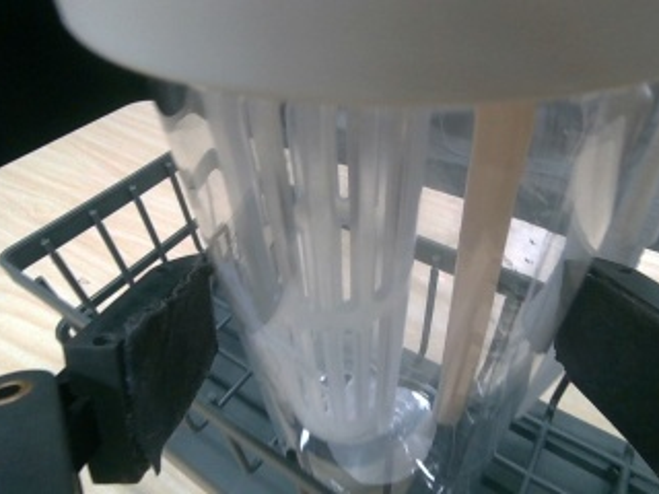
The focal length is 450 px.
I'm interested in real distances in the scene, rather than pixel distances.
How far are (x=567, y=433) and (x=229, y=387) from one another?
14.2 cm

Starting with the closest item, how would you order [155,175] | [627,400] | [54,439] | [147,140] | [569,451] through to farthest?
[54,439] < [627,400] < [569,451] < [155,175] < [147,140]

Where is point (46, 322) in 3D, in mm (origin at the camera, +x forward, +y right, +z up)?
(269, -168, -45)

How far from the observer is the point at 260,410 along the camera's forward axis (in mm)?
201

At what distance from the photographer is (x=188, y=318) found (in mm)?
81

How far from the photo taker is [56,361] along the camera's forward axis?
249mm

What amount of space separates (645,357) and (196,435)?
0.18m

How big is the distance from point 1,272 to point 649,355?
14.00 inches

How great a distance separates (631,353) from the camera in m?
0.07

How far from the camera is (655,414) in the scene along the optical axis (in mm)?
68

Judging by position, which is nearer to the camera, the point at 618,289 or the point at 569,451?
the point at 618,289

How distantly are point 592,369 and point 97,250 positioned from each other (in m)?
0.31

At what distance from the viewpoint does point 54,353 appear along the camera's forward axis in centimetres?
25.3

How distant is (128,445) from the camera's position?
0.07m

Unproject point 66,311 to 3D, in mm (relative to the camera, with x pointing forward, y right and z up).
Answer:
(135, -78, -19)

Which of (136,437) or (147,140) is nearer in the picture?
(136,437)

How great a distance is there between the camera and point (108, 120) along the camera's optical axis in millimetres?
452
